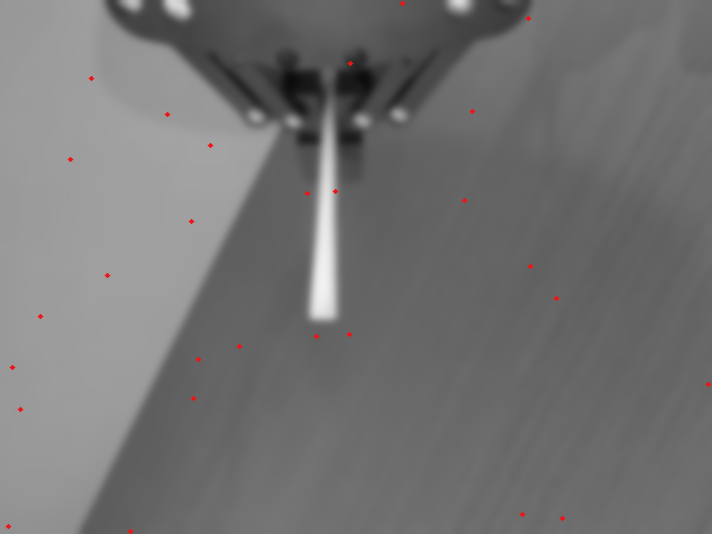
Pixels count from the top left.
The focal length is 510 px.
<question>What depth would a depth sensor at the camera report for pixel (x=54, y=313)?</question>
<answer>Approx. 0.590 metres.</answer>
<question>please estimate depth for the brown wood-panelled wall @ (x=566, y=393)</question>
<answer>Approx. 0.247 metres.</answer>
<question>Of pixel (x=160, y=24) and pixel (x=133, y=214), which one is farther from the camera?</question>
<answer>Pixel (x=133, y=214).</answer>
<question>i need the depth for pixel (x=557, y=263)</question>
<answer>Approx. 0.284 metres.</answer>
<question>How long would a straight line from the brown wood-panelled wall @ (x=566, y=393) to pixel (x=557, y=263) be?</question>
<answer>Approx. 0.075 metres.</answer>
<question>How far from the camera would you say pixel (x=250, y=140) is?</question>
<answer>Approx. 0.703 metres.</answer>
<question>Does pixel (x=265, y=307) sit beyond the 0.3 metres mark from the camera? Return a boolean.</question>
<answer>True</answer>
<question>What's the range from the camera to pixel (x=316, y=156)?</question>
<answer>Approx. 0.165 metres.</answer>
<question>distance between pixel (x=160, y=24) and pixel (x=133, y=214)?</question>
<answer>Approx. 0.569 metres.</answer>
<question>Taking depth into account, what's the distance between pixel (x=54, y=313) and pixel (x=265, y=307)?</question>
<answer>Approx. 0.265 metres.</answer>
